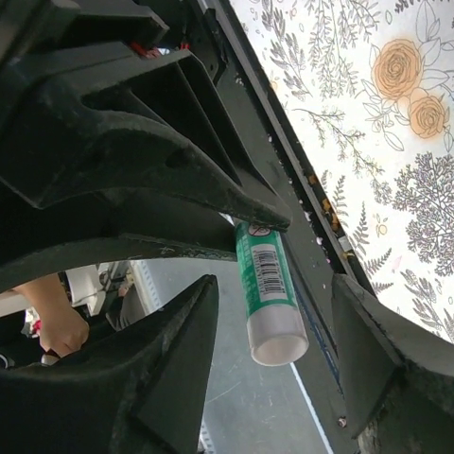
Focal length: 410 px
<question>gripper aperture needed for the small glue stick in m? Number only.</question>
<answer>0.017</answer>
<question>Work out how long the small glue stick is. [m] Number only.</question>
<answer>0.055</answer>
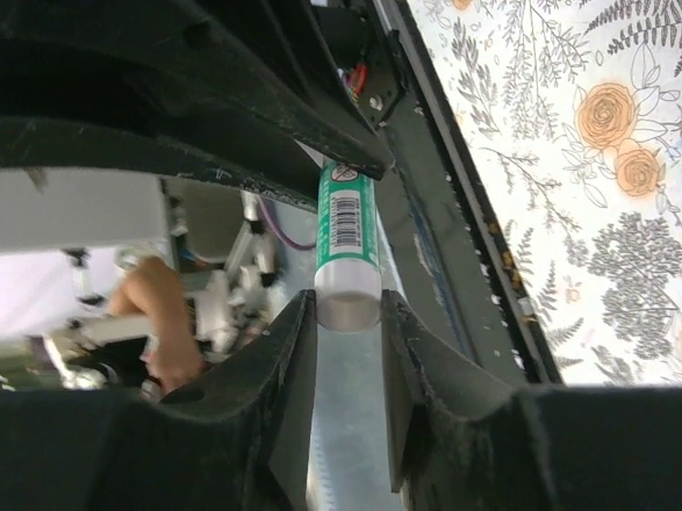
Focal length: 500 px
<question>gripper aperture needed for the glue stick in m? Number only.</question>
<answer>0.018</answer>
